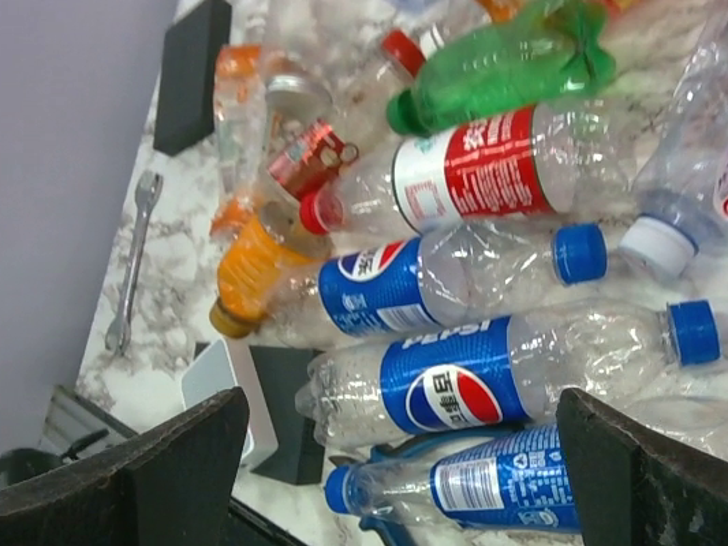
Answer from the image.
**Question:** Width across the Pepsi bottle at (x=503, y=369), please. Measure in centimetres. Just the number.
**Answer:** 5.4

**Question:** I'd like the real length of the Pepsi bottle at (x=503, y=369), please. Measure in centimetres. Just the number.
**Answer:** 23.0

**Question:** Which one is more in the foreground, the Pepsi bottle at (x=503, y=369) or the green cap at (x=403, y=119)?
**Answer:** Pepsi bottle

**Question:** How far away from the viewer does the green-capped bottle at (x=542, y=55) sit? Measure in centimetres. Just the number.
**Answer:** 27.7

